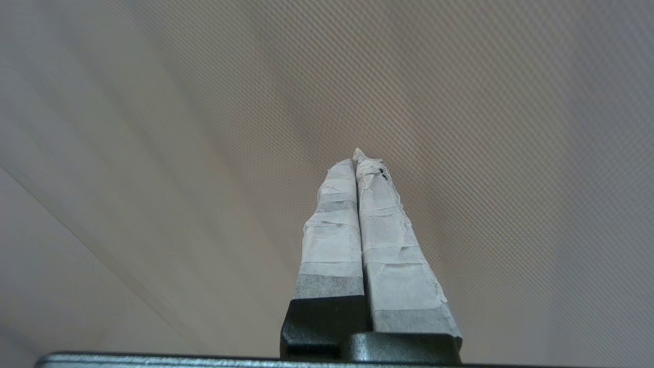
Camera distance of the spot at [79, 338] (cm)? Leave out the unit. 66
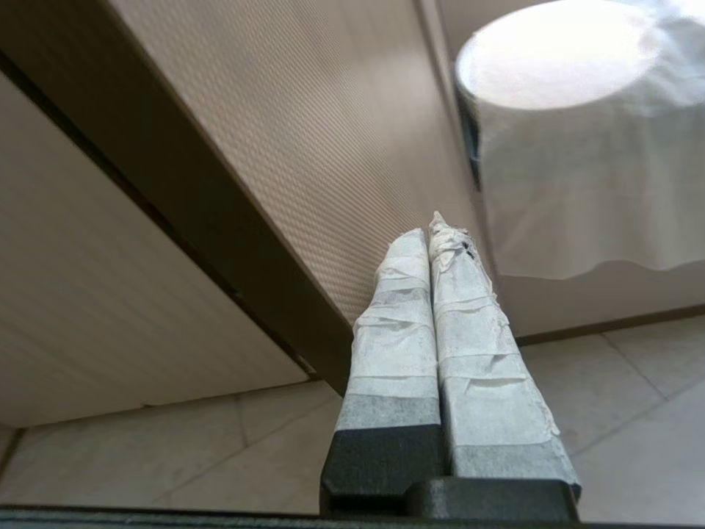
Camera distance of the spot at [172, 448] (cm)? Leave out the unit. 111
